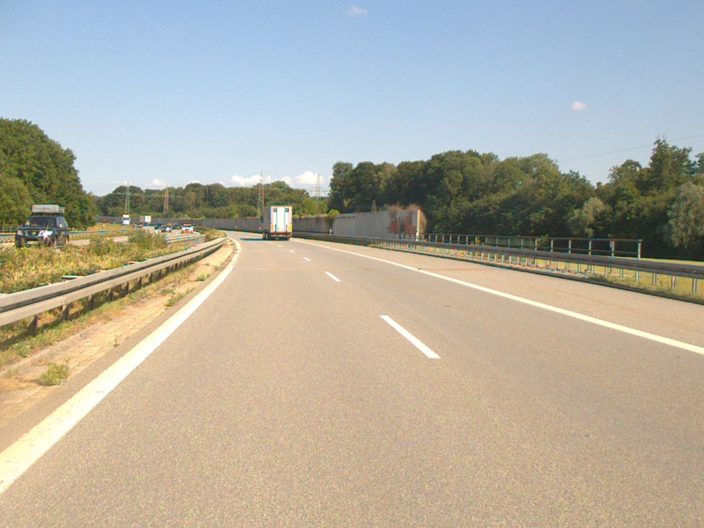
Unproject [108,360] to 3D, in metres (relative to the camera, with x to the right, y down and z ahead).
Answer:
(-2.83, 1.07, 11.42)

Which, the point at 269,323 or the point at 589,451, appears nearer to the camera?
the point at 589,451

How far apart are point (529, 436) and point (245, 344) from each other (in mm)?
6224

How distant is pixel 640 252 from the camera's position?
101 ft

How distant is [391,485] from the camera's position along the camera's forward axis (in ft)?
19.7

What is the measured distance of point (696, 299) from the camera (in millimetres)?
21979

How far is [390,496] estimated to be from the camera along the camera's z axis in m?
5.80

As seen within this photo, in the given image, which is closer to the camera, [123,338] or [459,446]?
[459,446]

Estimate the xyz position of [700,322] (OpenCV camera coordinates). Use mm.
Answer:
(5896, 929, 17064)

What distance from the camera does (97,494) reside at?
18.6ft

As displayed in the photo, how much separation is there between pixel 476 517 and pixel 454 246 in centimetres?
4805

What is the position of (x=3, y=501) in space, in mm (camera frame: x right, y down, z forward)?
(-1980, 1284, 5585)

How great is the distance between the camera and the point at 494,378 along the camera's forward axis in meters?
10.4

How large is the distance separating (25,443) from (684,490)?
175 inches

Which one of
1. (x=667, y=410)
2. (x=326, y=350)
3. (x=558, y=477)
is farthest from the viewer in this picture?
(x=326, y=350)

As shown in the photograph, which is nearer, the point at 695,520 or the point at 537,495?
the point at 695,520

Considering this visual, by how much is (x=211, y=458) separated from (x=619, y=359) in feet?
22.4

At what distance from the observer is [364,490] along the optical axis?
5872 mm

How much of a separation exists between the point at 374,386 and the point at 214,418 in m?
2.18

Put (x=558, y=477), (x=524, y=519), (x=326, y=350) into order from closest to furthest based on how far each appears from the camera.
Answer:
(x=524, y=519) → (x=558, y=477) → (x=326, y=350)

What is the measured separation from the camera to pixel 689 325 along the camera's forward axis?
1645cm

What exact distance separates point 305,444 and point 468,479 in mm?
1431

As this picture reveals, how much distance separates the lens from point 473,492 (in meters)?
5.88
